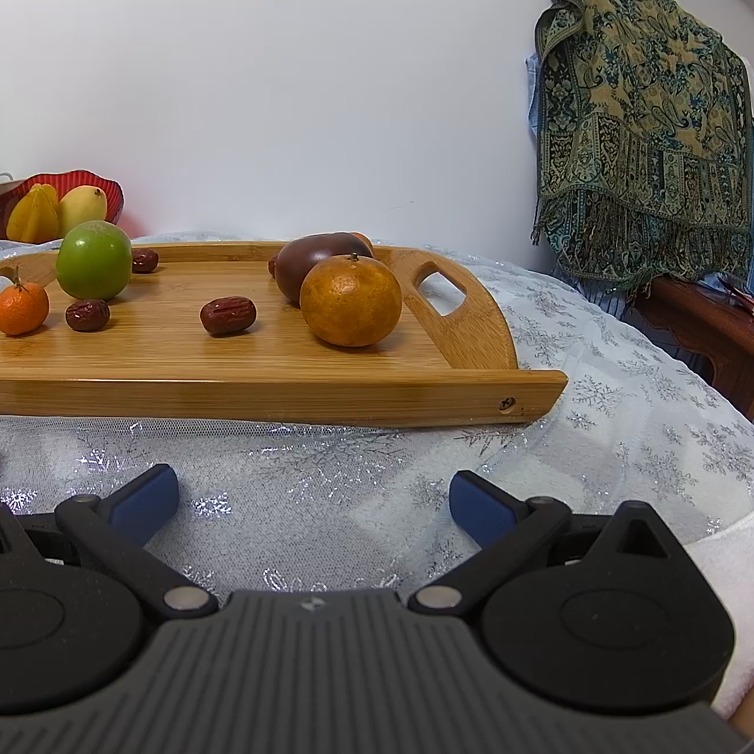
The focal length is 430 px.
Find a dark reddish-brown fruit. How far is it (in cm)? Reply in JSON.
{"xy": [305, 252], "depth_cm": 26.5}
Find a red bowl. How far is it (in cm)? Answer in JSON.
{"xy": [63, 181], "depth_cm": 59.9}
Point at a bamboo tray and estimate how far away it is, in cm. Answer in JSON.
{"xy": [202, 373], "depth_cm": 16.6}
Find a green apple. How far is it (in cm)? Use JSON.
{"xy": [95, 255], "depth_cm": 25.4}
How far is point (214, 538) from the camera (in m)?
0.133
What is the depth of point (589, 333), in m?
0.314
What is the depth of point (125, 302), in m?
0.284
